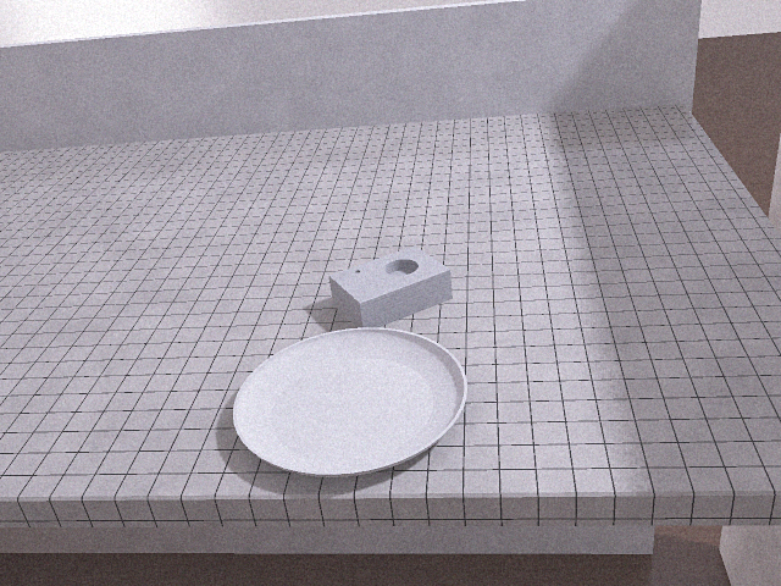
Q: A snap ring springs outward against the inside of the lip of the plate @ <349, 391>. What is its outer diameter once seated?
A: 0.17 m.
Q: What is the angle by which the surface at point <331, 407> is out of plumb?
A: 90°.
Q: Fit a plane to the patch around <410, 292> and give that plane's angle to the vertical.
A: 1°.
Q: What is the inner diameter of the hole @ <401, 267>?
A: 0.03 m.
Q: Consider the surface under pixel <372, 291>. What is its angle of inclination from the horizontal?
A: 2°.
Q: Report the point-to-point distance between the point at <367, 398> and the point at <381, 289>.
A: 0.12 m.
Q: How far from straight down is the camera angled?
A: 60°.
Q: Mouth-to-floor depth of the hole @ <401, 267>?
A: 0.01 m.
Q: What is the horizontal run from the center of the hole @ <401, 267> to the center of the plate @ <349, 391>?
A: 0.17 m.
